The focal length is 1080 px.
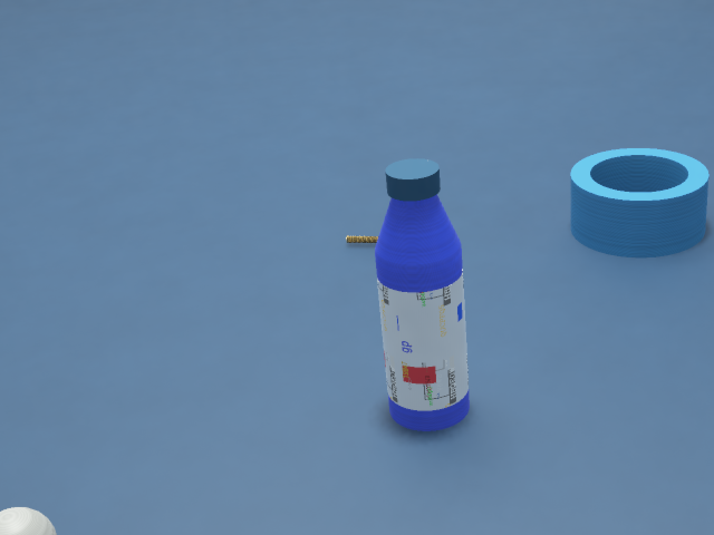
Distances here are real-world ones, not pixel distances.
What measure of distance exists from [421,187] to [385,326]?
91mm

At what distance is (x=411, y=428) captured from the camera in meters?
0.653

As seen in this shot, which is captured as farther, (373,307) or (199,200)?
(199,200)

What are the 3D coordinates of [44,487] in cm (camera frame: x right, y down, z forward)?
(-18.2, 12.9, 63.7)

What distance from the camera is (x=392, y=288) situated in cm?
61.2

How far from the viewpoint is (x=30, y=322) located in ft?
2.684

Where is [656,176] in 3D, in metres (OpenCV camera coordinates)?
(0.246, -0.075, 0.879)

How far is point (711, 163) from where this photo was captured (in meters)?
0.969

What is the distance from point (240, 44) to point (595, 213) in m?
0.770

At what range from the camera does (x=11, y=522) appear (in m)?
0.549

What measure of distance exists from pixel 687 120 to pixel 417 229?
1.872 feet

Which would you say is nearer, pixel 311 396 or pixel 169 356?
pixel 311 396

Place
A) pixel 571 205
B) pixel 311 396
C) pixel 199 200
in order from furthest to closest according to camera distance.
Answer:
pixel 199 200 → pixel 571 205 → pixel 311 396

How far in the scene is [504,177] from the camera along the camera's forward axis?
98.1 cm

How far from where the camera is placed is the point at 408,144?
1.077 metres

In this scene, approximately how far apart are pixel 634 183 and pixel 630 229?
0.298 feet

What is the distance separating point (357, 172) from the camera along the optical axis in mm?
1024

